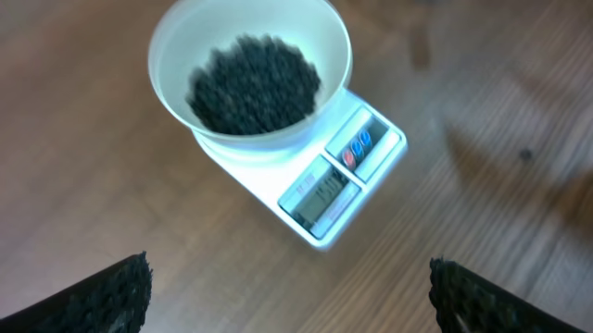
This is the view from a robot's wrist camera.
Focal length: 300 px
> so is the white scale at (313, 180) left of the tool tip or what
no
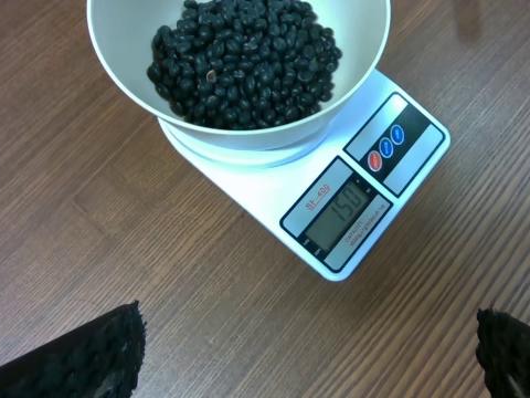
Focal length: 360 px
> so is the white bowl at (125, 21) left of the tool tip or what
yes
